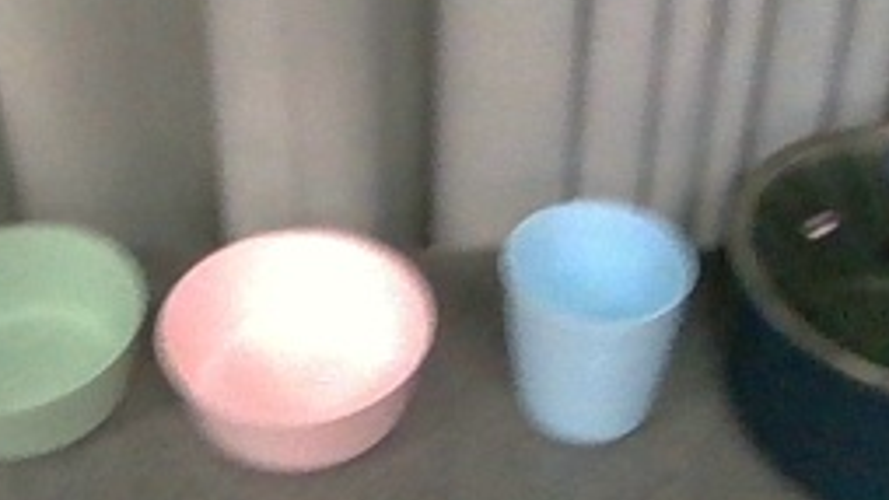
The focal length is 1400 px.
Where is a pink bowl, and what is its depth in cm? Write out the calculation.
Location: (299, 333)
Endpoints: (155, 351), (428, 351)
Size in the image = 428 - 155 = 273 px
Real size: about 11.5 cm
Distance = focal length * real size / size in the image = 1400 * 11.5 / 273 = 59.0 cm
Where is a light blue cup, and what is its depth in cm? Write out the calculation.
Location: (603, 274)
Endpoints: (598, 201), (598, 442)
Size in the image = 442 - 201 = 241 px
Real size: about 10.1 cm
Distance = focal length * real size / size in the image = 1400 * 10.1 / 241 = 58.7 cm
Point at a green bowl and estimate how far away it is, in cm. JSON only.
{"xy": [19, 319], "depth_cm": 65.3}
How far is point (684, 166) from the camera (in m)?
0.653
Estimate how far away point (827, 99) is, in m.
0.628
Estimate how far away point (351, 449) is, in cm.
57.9
